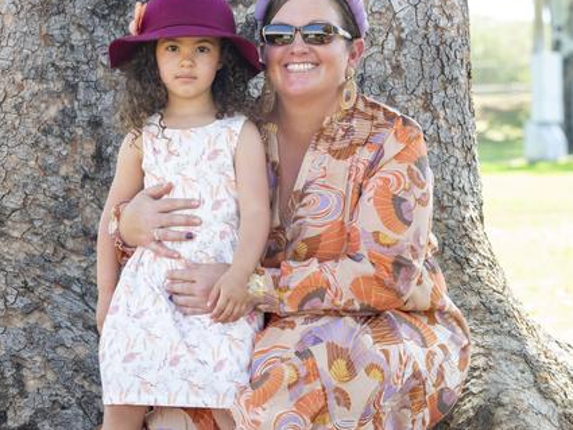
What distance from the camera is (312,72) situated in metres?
3.67

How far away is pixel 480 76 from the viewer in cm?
6033

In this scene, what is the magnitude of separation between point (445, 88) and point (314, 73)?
996 mm

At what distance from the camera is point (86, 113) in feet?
14.2

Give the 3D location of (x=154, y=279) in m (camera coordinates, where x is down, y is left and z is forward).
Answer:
(0.17, 0.35, 3.64)

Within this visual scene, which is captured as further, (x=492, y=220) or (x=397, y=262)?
(x=492, y=220)

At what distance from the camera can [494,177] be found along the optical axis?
2182 cm

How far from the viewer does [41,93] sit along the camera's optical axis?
434 cm

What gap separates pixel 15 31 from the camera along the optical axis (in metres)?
4.36

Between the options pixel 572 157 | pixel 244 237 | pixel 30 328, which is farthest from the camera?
pixel 572 157

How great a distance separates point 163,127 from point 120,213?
0.90 feet

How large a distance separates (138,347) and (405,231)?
77cm

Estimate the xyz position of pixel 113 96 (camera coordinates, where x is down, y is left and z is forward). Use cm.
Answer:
(-38, 55, 433)

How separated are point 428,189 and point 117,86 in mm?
1173

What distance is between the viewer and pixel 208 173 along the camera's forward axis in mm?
3641

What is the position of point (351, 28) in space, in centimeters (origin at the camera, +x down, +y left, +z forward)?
(-51, -18, 375)

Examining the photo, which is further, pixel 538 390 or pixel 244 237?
pixel 538 390

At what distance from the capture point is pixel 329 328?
11.7 ft

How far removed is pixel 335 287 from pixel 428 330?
347 millimetres

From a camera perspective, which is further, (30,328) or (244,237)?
(30,328)

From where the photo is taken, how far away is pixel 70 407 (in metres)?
4.22

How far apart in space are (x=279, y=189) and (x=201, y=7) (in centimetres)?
56

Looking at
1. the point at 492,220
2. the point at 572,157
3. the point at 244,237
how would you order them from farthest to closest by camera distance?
1. the point at 572,157
2. the point at 492,220
3. the point at 244,237
